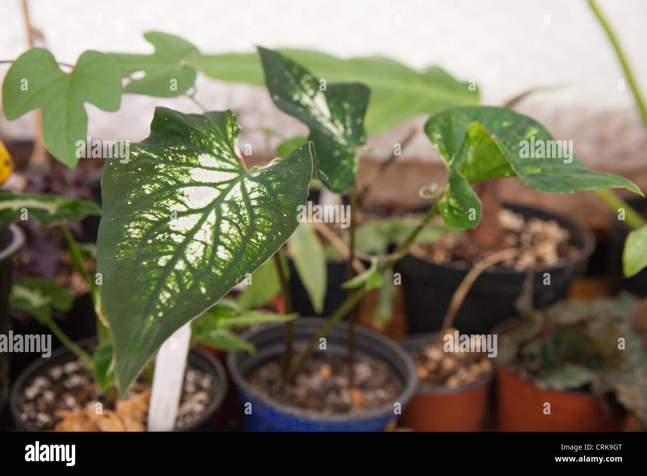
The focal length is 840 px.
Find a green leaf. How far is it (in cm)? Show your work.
Pixel: (186, 228)
Edges: (116, 379), (239, 129)
Size in the image = √((239 - 116)² + (379 - 129)²) = 279 px
Actual size ≈ 11.3 cm
Distance = focal length × actual size / size in the image = 840 × 11.3 / 279 = 34.0 cm
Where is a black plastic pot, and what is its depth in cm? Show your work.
Pixel: (65, 355)
Edges: (15, 382), (226, 386)
Size in the image = √((226 - 15)² + (386 - 382)²) = 211 px
Actual size ≈ 13.0 cm
Distance = focal length × actual size / size in the image = 840 × 13.0 / 211 = 51.8 cm
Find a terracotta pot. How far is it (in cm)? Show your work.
Pixel: (562, 413)
Edges: (497, 396), (621, 422)
Size in the image = √((621 - 497)² + (422 - 396)²) = 127 px
Actual size ≈ 8.4 cm
Distance = focal length × actual size / size in the image = 840 × 8.4 / 127 = 55.6 cm
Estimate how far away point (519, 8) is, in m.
0.738
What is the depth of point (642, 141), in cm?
74.0
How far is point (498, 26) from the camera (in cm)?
73.9
